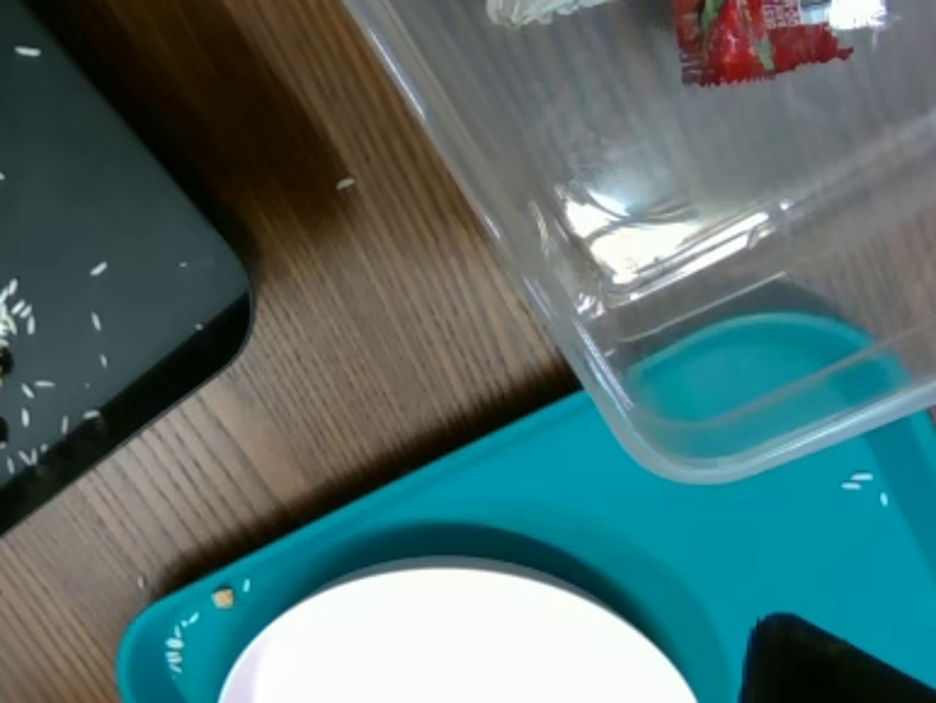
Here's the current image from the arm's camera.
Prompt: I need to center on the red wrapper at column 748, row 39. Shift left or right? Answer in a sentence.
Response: In the photo, the red wrapper at column 748, row 39 is found to the right of the gripper.

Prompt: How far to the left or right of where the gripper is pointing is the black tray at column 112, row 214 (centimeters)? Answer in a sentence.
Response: The left/right gap between the gripper fingers and the black tray at column 112, row 214 measures 8.3 cm to the left.

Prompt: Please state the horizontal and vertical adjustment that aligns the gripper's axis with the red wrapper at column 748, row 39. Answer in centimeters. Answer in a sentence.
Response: To line the gripper up with the red wrapper at column 748, row 39 in its own frame, it should move 8.7 cm to the right and 6.0 cm up.

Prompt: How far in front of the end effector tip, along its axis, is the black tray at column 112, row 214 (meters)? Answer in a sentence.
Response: In the pointing direction, the distance still to close between the jaws and the black tray at column 112, row 214 is 0.179 m.

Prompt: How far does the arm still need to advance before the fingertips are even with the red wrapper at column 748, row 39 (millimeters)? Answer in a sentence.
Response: For the fingertips to be even with the red wrapper at column 748, row 39, the arm must advance 123 mm.

